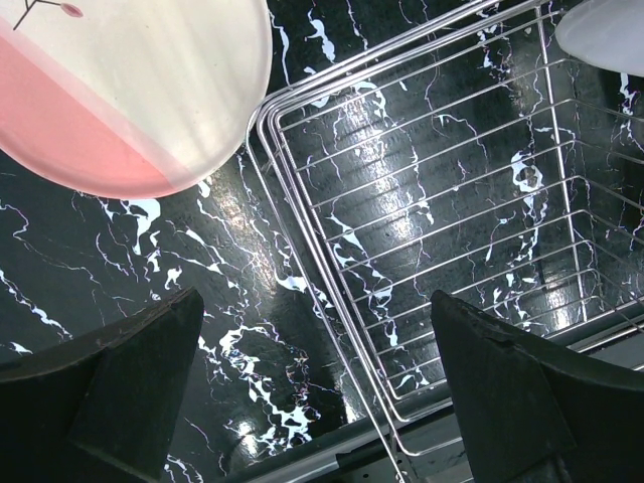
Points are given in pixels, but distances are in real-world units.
**Question:** How far would I have to move to get from the point at [516, 436] to the point at [37, 308] in a straight line?
**Answer:** 14.4 inches

**Question:** Distance of the point at [220, 339] relative to the point at [549, 311]?
**Answer:** 12.7 inches

**Question:** Where in the image do you see a glossy black worktop, and how far from the camera (in inches)?
**Answer:** [252, 332], 14.0 inches

**Question:** Which is at less depth: the point at [30, 164] or the dish rack at [443, 231]?
**Answer:** the point at [30, 164]

